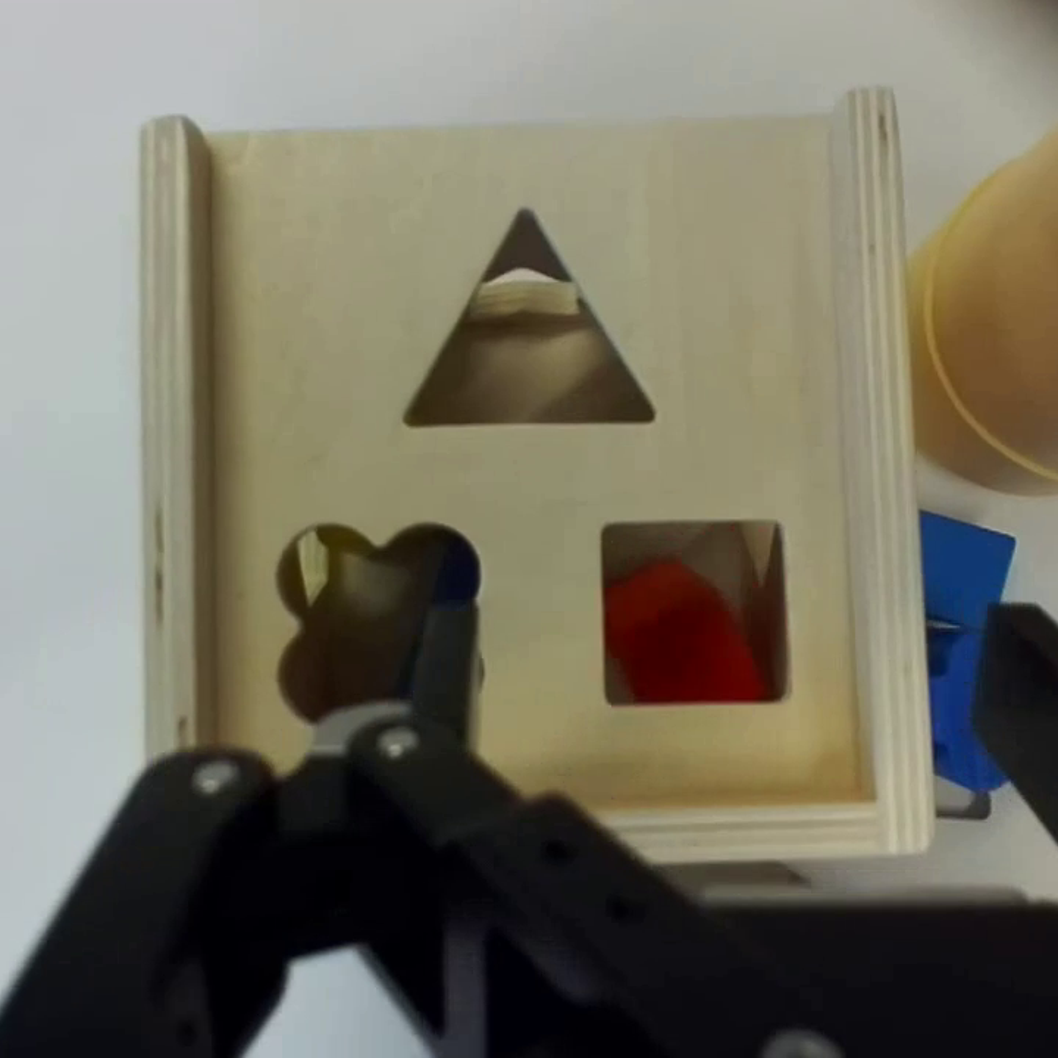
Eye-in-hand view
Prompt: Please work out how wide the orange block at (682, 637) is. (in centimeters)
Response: 2.6 cm

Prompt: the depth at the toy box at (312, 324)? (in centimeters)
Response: 20.7 cm

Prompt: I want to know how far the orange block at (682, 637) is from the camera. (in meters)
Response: 0.210 m

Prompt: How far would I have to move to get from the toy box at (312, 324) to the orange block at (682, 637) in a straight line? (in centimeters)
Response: 9.4 cm

